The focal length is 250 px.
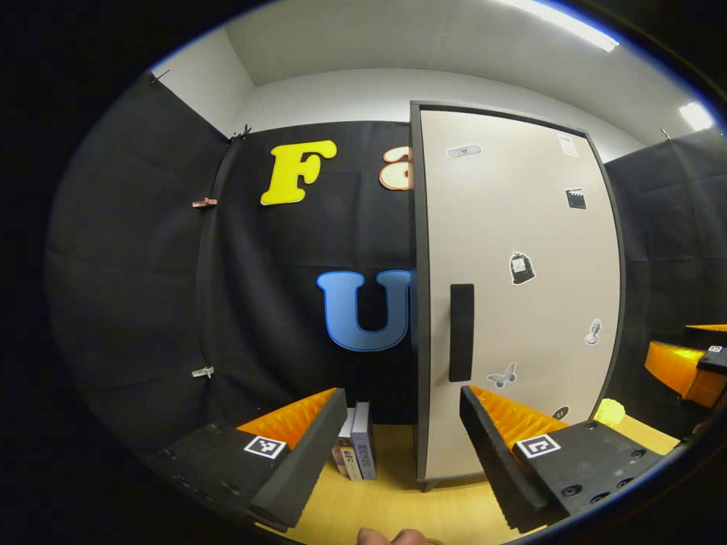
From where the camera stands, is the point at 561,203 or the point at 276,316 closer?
the point at 561,203

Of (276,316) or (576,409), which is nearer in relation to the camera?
(576,409)

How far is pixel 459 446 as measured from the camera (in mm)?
284

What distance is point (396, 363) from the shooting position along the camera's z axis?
0.765 m

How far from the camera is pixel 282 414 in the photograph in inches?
4.08

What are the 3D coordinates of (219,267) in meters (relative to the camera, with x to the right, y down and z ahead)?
(-0.570, -0.024, 0.837)

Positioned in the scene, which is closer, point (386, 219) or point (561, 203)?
point (561, 203)

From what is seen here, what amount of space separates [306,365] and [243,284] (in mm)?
410

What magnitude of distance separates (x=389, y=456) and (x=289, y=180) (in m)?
1.146

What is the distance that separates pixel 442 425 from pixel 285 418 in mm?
313

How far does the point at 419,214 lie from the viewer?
31.3cm

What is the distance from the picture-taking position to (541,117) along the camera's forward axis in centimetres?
27.6

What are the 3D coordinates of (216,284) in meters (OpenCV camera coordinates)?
(-0.583, 0.052, 0.830)

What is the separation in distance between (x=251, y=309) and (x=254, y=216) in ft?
1.289

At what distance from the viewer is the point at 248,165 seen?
0.873m

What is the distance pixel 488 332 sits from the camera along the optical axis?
288 millimetres

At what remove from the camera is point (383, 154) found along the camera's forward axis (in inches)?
33.43

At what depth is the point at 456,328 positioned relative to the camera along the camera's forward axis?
26.7 centimetres

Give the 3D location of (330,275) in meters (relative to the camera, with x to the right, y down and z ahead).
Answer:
(-0.111, 0.010, 0.807)

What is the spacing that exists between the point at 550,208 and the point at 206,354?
1.152 metres

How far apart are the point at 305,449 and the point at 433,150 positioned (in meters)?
0.403
